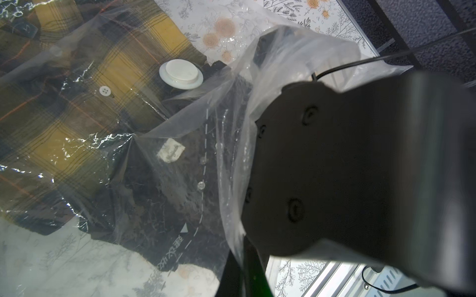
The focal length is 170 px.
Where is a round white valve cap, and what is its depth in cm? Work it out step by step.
Position in the image: (181, 73)
Edge pixels: (159, 69), (203, 78)
Size in pixels = sqrt((203 - 159)**2 + (78 - 69)**2) = 45 px
Physical size ~ 6.4 cm
Distance = focal length * physical size / size in pixels = 170 * 6.4 / 45 = 24.2 cm
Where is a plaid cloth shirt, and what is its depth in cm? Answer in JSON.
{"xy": [64, 116], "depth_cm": 21.3}
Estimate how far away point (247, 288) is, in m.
0.06
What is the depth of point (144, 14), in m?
0.27
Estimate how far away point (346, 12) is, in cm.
39.9
